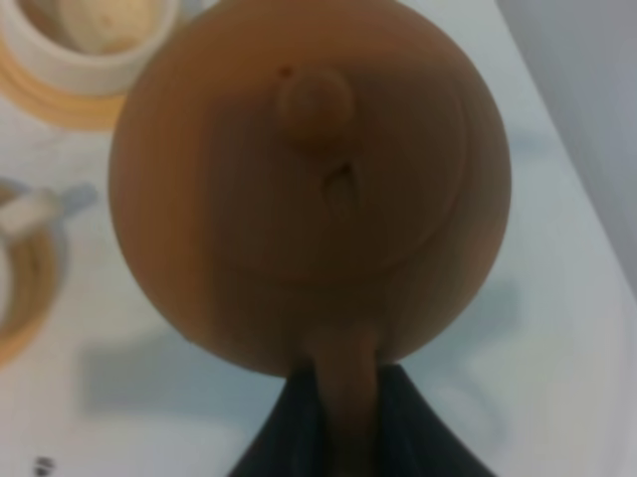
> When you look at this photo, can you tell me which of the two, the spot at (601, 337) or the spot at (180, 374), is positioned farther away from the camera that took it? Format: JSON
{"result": "spot at (601, 337)"}
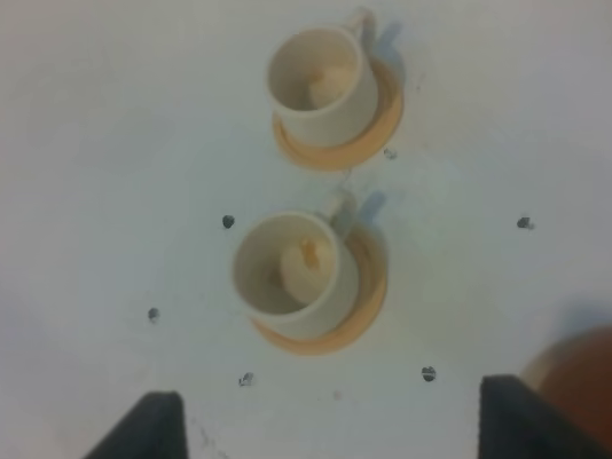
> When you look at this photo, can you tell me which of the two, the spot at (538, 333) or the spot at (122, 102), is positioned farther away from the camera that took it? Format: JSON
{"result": "spot at (122, 102)"}
